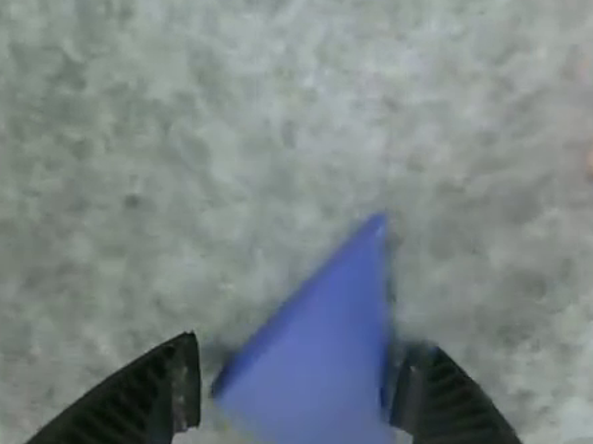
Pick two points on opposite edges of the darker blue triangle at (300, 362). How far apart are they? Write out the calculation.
Physical span ≈ 3.3 cm
Edges: (228, 360), (393, 365)
Apparent span = √((393 - 228)² + (365 - 360)²) = 165 px
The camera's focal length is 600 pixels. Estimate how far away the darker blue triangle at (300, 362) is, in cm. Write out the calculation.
Distance from the camera = focal length × physical span / apparent span = 600 × 3.3 / 165 = 12.0 cm
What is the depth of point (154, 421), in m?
0.103
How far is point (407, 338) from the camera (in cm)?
12.0
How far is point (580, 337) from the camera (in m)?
0.116
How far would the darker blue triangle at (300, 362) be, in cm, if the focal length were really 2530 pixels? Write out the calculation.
Distance from the camera = focal length × physical span / apparent span = 2530 × 3.3 / 165 = 50.6 cm
